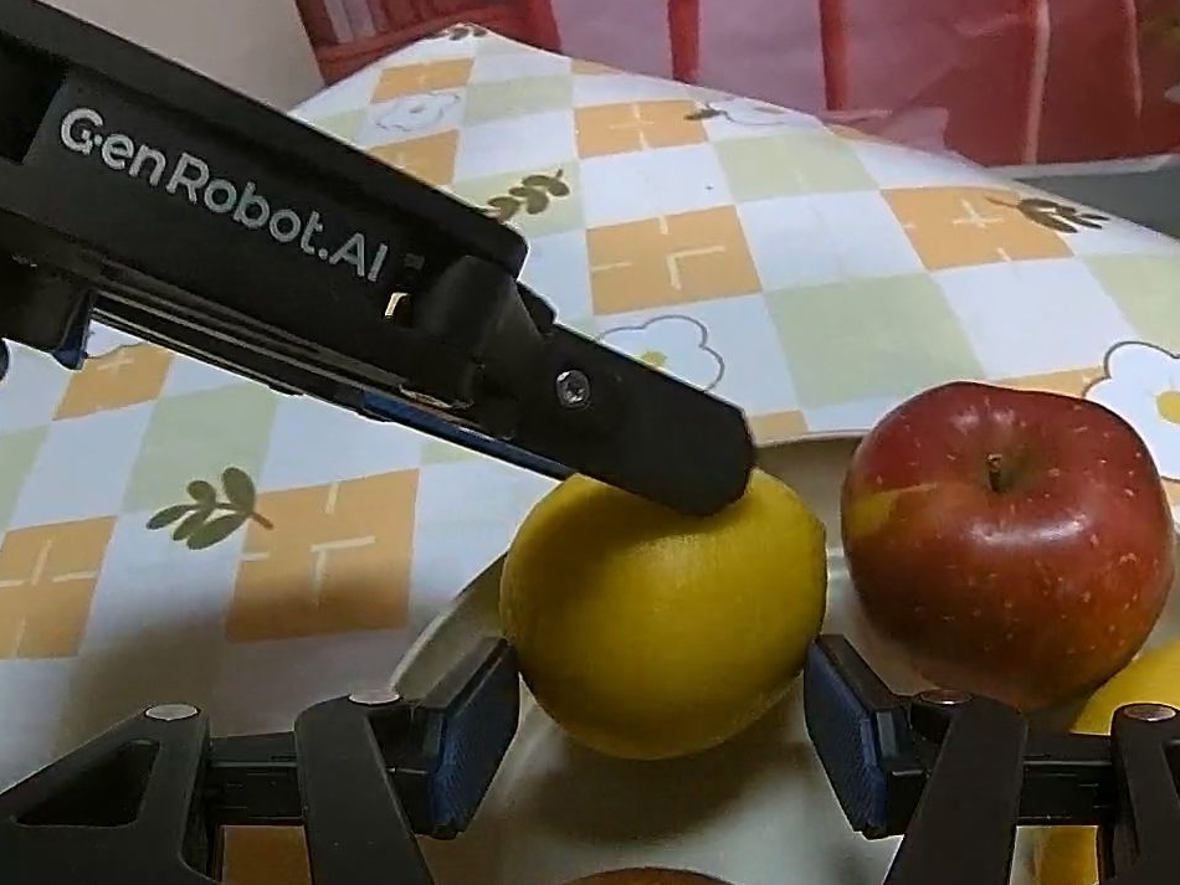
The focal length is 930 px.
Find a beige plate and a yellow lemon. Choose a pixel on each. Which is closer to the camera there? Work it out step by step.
Beige plate: pixel (749, 809), depth ≈ 17.4 cm
Yellow lemon: pixel (658, 631), depth ≈ 12.7 cm
Compare the depths: 12.7 < 17.4
Closer: yellow lemon
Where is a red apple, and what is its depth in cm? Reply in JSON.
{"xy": [1004, 519], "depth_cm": 14.8}
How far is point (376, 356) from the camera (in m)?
0.085
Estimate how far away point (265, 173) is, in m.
0.076
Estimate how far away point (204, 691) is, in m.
0.216
